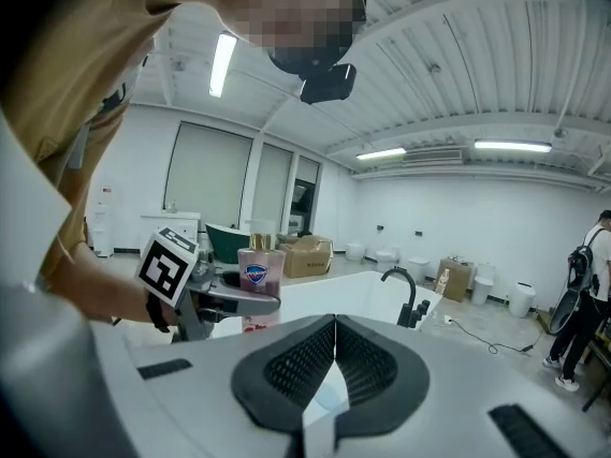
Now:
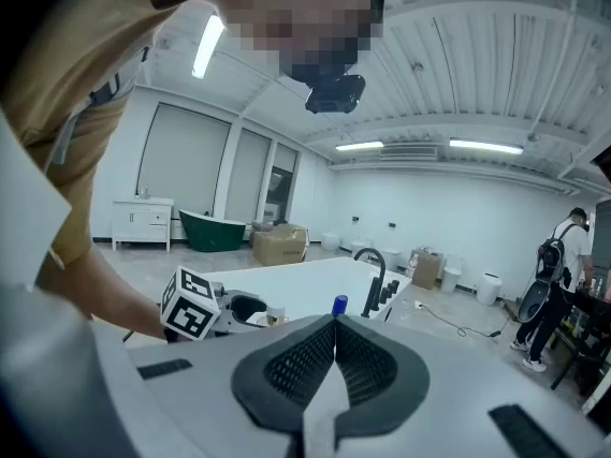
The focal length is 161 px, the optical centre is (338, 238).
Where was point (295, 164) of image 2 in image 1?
[318, 175]
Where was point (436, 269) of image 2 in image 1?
[466, 280]
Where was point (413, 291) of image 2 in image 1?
[443, 304]
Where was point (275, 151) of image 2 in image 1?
[297, 164]
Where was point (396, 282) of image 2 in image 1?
[426, 302]
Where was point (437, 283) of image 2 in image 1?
[468, 294]
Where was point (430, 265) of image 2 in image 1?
[460, 276]
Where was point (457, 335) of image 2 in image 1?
[489, 352]
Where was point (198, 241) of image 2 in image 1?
[224, 253]
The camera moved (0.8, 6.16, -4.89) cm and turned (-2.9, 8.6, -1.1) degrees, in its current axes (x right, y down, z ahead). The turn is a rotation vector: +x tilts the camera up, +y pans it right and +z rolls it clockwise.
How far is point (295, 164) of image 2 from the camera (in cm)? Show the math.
Match in image 1: (318, 175)
Lens distortion: small
Corrected for the turn = (318, 175) rotated by (2.9, -8.6, 1.1) degrees = (293, 163)
Shift in x = 293 - 295 = -2 px, too small to triangulate
Depth by eye ≈ 401.2 cm
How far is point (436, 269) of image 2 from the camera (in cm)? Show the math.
Match in image 1: (466, 280)
Lens distortion: too large to triangulate
Depth by eye ≈ 267.3 cm
